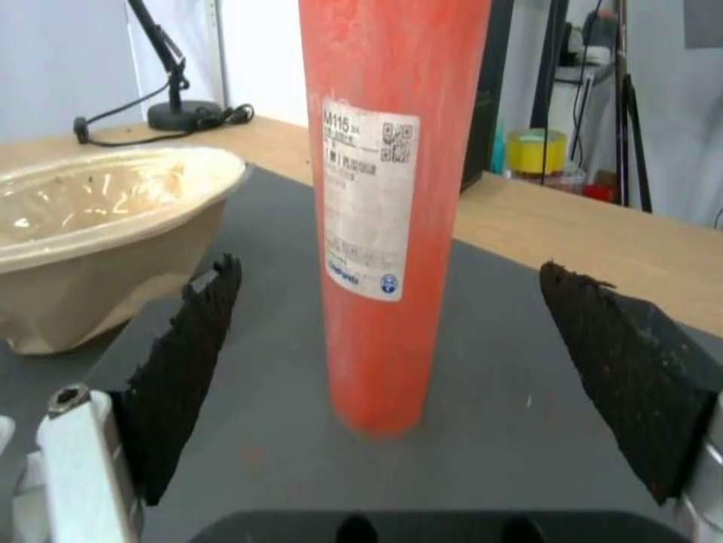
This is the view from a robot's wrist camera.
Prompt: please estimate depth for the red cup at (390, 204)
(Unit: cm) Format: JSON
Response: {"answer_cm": 14}

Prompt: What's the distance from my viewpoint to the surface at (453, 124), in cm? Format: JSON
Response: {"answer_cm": 14}

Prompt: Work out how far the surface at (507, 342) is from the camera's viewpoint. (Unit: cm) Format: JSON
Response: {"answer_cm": 25}

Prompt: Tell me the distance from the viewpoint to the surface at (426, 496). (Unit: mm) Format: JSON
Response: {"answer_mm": 171}

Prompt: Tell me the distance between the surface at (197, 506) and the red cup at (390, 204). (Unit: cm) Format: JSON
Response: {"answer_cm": 13}

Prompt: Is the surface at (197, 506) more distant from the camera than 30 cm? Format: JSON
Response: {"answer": false}

